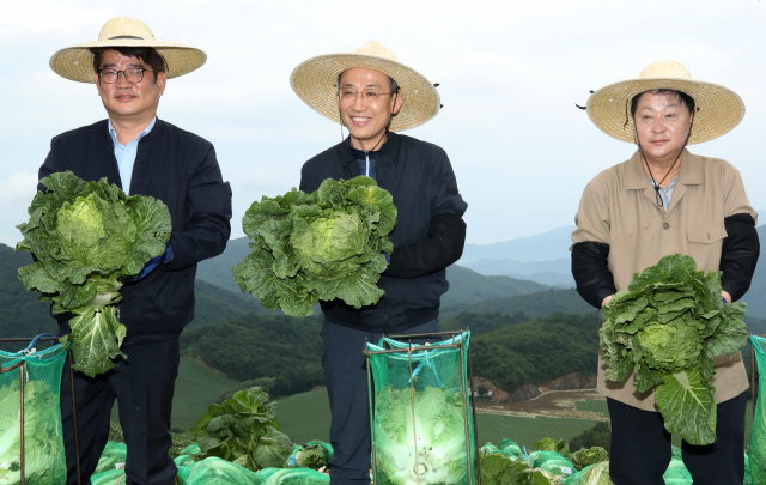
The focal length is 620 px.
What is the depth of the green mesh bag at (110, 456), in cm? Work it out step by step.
Edge pixels: (111, 440), (97, 473)
Physical size ≈ 30.2 cm
Apparent size = sqrt((111 - 97)^2 + (473 - 440)^2) = 36 px
Distance from the camera = focal length * physical size / apparent size = 620 * 30.2 / 36 = 520.1 cm
